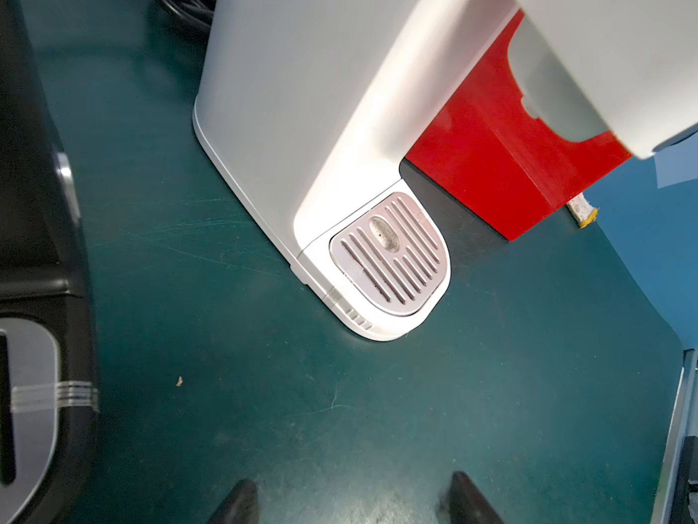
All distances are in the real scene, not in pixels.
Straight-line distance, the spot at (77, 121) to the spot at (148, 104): 0.037 m.
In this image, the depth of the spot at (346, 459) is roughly 0.171 m.
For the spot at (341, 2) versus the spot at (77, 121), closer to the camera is the spot at (341, 2).
